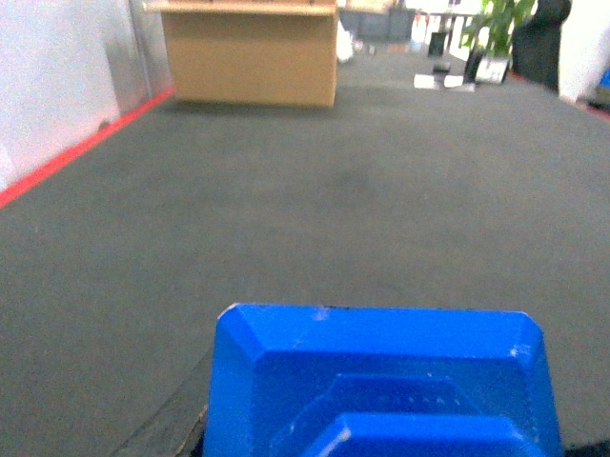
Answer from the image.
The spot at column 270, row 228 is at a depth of 55cm.
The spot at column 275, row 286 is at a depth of 45cm.
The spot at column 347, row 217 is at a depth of 58cm.
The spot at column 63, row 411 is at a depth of 31cm.
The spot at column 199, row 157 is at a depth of 78cm.
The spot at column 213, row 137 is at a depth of 88cm.
